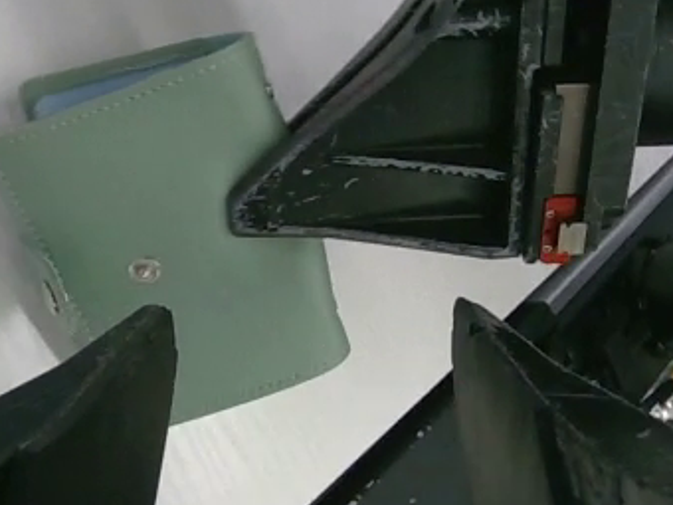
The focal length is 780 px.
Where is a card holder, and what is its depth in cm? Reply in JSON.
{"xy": [129, 153], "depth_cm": 21.1}
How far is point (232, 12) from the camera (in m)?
0.29
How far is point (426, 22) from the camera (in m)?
0.19
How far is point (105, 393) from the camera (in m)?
0.10
